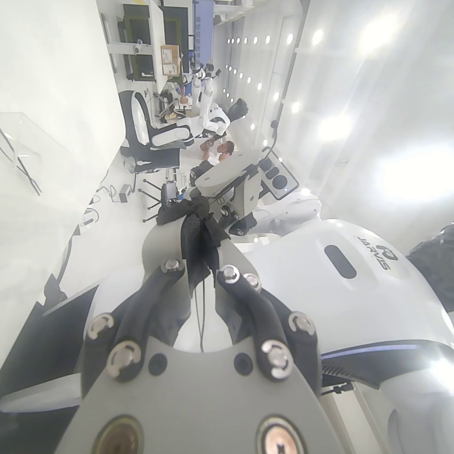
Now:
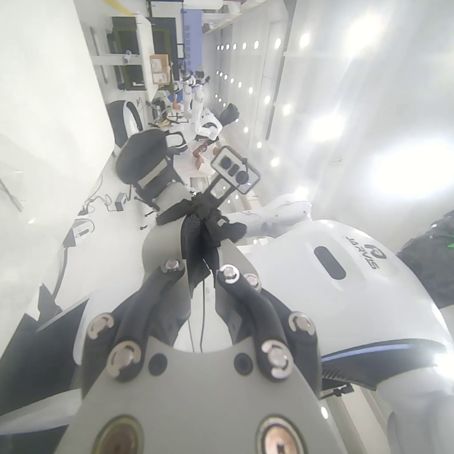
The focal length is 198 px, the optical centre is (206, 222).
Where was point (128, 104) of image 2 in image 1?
[136, 94]
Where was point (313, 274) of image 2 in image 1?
[323, 272]
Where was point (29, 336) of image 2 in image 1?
[38, 319]
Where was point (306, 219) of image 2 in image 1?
[316, 218]
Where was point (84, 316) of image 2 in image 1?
[94, 304]
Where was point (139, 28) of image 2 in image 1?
[152, 17]
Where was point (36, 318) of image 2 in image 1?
[42, 303]
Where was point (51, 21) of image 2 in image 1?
[70, 5]
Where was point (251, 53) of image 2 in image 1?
[262, 48]
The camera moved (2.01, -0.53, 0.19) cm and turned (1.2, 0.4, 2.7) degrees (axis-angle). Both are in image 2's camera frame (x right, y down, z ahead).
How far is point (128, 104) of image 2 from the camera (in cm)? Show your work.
Match in image 1: (136, 94)
Lens distortion: small
With the camera's turn undone = (136, 94) rotated by (-1.2, -0.4, -2.7) degrees = (130, 103)
Shift in x = 130 − 128 = 2 px, too small to triangulate
Estimated depth ≈ 224.8 cm
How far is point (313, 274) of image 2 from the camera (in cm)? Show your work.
Match in image 1: (323, 272)
Lens distortion: small
With the camera's turn undone = (323, 272) rotated by (-1.2, -0.4, -2.7) degrees = (324, 271)
Shift in x = 324 − 313 = 11 px
Pixels from centre = 324 − 206 = 118 px
Depth = (focal length × move right − pixels from centre × move ahead) ÷ shift = (198 × 2.01 − 118 × 0.19) ÷ 11 = (397.98 − 22.42) ÷ 11 = 375.56 ÷ 11 = 34.1 cm
